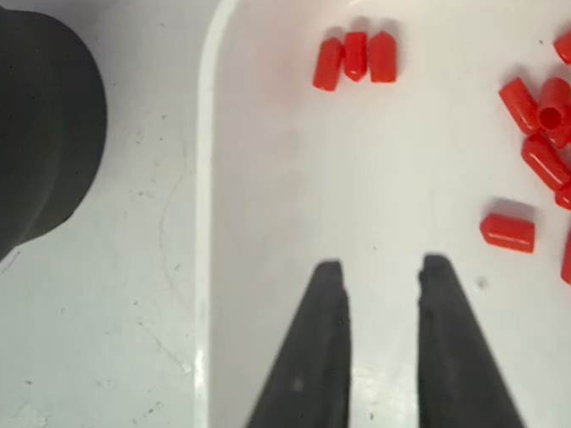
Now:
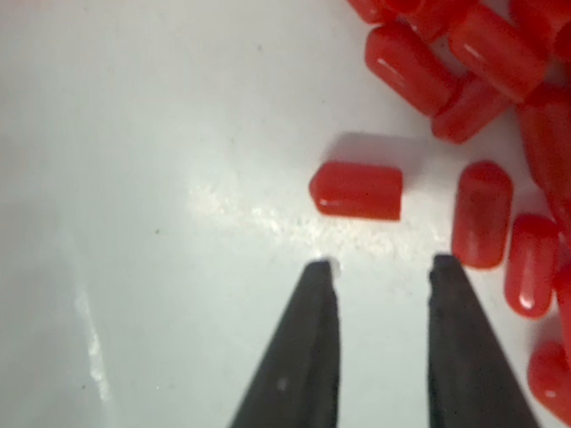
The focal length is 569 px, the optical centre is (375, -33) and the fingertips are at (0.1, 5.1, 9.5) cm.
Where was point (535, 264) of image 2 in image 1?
out of view
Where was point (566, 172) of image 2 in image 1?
out of view
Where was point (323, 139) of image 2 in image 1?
[487, 200]
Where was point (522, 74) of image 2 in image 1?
out of view
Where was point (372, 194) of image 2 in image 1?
[516, 236]
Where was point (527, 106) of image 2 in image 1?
out of view
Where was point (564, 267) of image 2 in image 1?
out of view
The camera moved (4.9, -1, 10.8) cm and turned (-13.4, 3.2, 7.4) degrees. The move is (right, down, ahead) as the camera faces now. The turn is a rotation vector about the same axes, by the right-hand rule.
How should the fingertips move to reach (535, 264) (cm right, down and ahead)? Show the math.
In image 1: out of view, so can't triangulate
Depth ≈ 11.4 cm
Right of the camera ≈ 3.2 cm
Down from the camera ≈ 5.6 cm
From the fingertips = (right, down, depth) − fingertips = (3.2, 5.6, 11.4) − (0.1, 5.1, 9.5) = (3.1, 0.5, 1.9) cm
Would closing now pinch that exact spot? maybe
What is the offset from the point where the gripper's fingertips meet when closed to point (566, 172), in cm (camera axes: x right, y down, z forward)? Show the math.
In image 1: out of view, so can't triangulate
Depth ≈ 11.1 cm
Right of the camera ≈ 3.7 cm
Down from the camera ≈ 3.7 cm
From the fingertips = (right, down, depth) − fingertips = (3.7, 3.7, 11.1) − (0.1, 5.1, 9.5) = (3.6, -1.4, 1.6) cm
Would closing now pinch that exact spot? no
